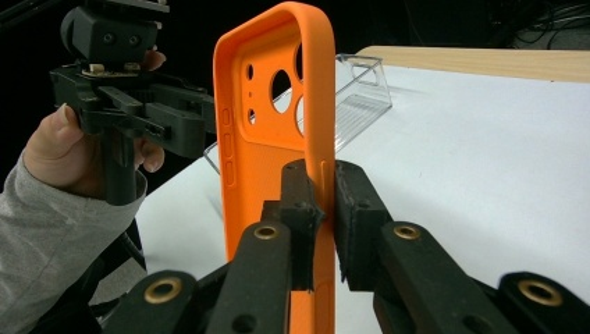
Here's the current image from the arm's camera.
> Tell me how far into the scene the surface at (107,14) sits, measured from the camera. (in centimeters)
Looks like 20.1 centimeters.
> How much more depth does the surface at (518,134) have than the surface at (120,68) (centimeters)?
The surface at (518,134) is 7.7 centimeters farther back.
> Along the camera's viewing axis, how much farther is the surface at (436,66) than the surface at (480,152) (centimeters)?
Around 19.0 centimeters deeper.
